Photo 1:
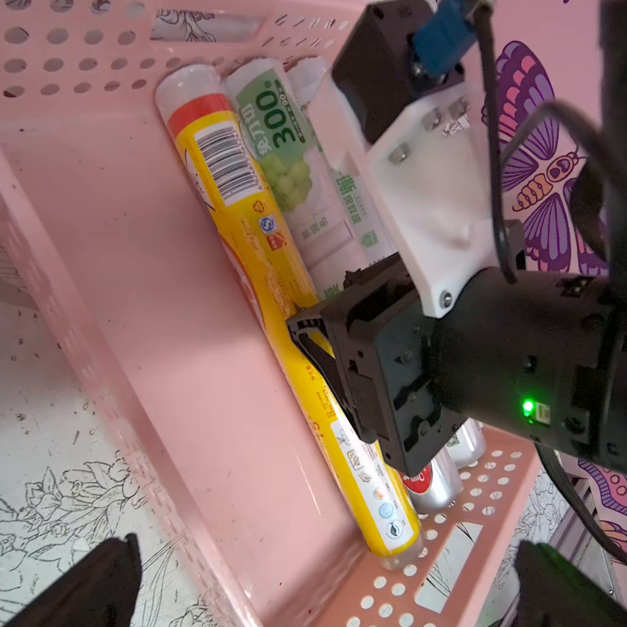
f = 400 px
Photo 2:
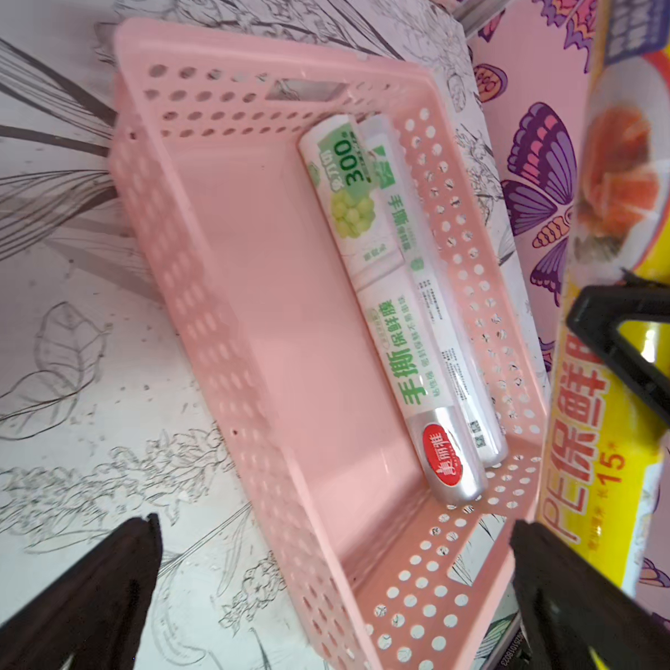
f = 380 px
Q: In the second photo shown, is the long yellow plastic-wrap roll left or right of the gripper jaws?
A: Right
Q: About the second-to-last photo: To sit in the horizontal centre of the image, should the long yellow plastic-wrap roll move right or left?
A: Right
